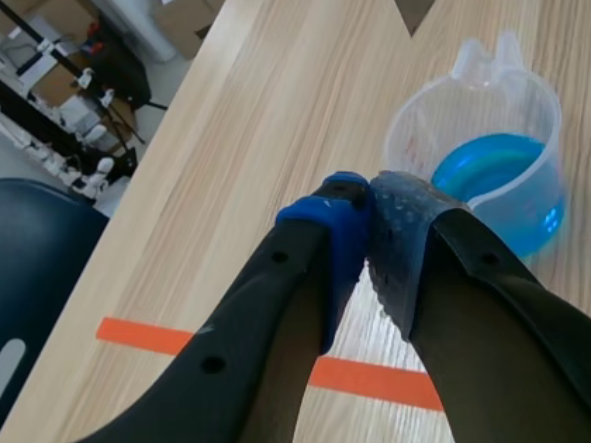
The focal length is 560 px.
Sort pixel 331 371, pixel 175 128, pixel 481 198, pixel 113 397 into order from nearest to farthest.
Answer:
pixel 481 198 → pixel 331 371 → pixel 113 397 → pixel 175 128

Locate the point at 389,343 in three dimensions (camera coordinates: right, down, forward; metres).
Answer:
(0.058, 0.075, 0.341)

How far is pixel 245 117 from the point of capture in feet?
1.810

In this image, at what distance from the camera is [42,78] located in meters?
2.112

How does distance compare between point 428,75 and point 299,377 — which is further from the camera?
point 428,75

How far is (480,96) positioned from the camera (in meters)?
0.316

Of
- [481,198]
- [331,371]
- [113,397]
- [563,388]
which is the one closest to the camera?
[563,388]

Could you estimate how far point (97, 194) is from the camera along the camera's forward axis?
77.87 inches

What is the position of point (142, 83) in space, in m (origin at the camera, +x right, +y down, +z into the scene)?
(-0.646, -0.586, 2.350)

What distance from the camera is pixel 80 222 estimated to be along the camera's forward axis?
2.210 ft

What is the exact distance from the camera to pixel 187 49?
233.9 centimetres

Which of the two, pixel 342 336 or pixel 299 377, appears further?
pixel 342 336

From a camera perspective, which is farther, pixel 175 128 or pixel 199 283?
pixel 175 128

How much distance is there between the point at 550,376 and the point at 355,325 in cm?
29.7

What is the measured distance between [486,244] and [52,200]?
2.110ft

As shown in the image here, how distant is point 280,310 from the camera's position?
0.078 metres

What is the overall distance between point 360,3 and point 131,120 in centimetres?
185.0

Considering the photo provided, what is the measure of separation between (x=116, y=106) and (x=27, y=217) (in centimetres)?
171.0

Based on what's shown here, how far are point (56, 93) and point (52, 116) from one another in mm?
204

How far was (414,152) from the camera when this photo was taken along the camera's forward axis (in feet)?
1.083

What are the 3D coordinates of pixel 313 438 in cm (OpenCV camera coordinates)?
(1.1, 13.0, 33.4)

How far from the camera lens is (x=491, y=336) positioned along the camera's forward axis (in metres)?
0.080

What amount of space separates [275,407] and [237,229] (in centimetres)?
39.5
